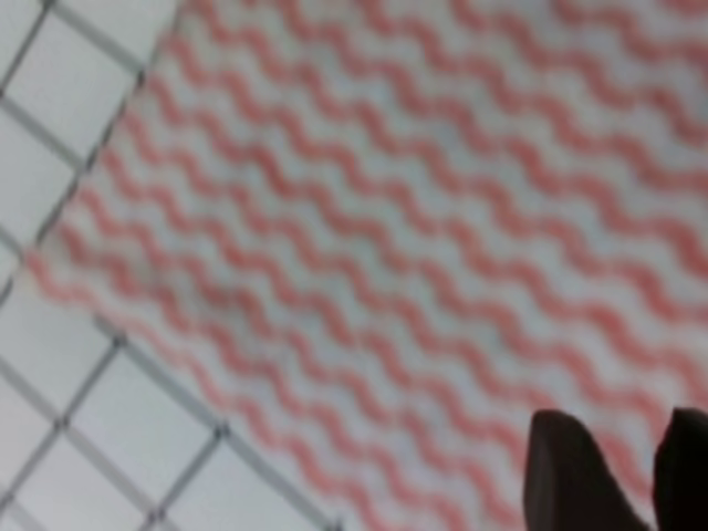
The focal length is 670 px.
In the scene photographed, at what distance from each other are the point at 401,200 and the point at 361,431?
0.221 feet

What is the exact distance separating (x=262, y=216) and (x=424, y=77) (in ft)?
0.204

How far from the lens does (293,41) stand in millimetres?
204

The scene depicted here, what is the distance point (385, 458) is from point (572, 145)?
100 mm

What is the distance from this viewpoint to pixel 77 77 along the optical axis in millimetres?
234

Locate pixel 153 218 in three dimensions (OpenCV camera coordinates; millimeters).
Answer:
(-61, -22, 219)

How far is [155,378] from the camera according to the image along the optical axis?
22.4 centimetres

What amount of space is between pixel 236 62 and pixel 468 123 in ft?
0.249

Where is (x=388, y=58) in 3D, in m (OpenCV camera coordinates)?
(0.013, -0.065, 0.194)

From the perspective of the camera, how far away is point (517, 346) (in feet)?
0.594

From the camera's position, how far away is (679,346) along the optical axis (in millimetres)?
170

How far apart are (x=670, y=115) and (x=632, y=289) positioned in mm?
45

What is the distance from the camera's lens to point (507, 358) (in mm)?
182

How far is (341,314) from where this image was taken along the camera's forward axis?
7.72 inches

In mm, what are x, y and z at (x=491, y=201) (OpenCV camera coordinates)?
(41, -23, 184)

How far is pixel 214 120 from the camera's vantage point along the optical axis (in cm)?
21.2

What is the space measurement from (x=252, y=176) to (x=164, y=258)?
0.039m

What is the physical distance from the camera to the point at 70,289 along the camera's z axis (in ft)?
0.749
